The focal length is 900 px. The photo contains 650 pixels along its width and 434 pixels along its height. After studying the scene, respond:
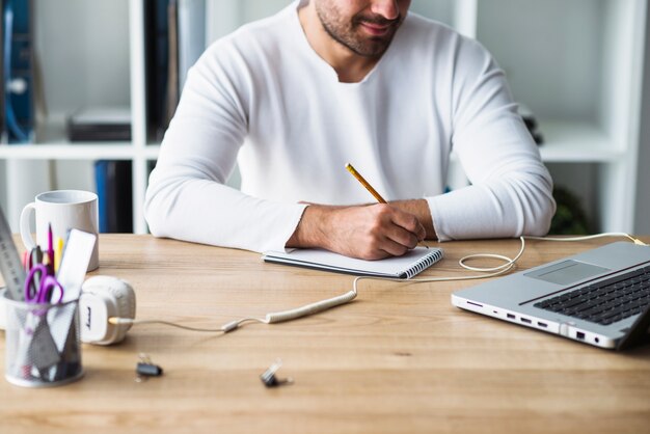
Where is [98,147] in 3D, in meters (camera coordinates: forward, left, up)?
(2.54, 0.64, 0.20)

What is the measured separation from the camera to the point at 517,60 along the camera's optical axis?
113 inches

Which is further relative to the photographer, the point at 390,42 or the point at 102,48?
the point at 102,48

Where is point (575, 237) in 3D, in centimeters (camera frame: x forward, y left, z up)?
(157, -44, -4)

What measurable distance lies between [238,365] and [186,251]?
0.50 meters

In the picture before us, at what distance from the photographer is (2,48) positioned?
2.47m

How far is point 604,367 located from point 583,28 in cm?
206

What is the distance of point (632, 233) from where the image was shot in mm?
2830

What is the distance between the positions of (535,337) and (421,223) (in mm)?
457

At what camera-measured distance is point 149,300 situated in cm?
120

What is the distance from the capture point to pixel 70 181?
112 inches

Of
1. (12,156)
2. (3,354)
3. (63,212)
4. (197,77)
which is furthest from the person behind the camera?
(12,156)

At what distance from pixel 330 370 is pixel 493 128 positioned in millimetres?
1021

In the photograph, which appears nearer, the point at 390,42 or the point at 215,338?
the point at 215,338

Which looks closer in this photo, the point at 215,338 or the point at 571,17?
the point at 215,338

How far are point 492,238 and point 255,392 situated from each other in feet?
2.56

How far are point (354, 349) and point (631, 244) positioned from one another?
25.9 inches

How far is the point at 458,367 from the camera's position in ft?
3.26

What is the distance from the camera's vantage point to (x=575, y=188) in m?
2.94

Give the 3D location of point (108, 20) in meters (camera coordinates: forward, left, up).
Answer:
(2.80, 0.68, 0.61)

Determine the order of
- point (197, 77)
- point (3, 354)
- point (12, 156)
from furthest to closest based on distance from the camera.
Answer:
point (12, 156) > point (197, 77) > point (3, 354)

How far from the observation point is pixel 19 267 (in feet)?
3.18

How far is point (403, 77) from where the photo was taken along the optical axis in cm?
197
